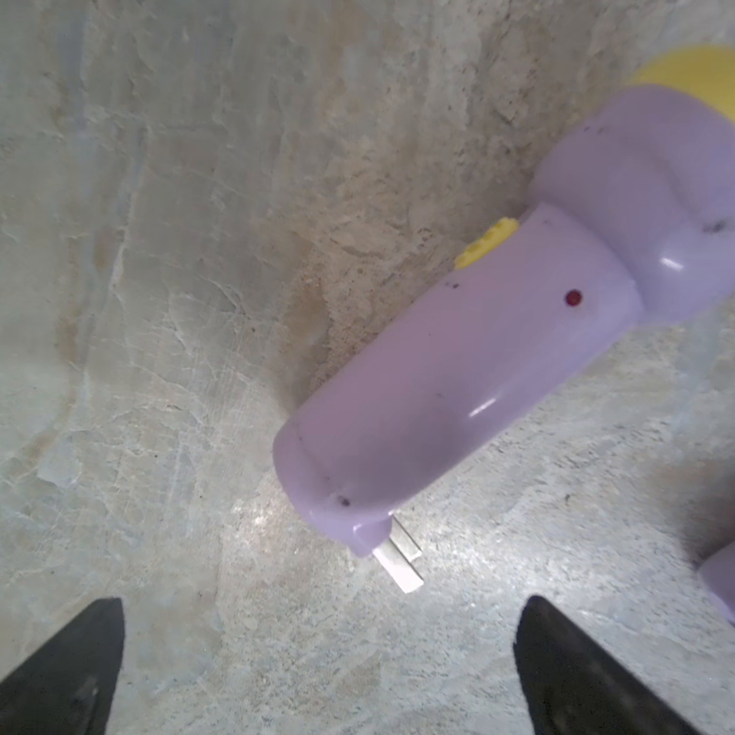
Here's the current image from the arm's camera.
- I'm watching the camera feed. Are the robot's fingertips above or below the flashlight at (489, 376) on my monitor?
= below
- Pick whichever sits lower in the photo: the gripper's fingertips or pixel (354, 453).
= the gripper's fingertips
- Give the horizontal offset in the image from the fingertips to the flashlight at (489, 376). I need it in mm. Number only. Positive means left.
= -38
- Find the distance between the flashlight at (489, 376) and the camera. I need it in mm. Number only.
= 97
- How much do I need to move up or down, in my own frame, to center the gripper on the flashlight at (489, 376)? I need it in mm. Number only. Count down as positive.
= -42
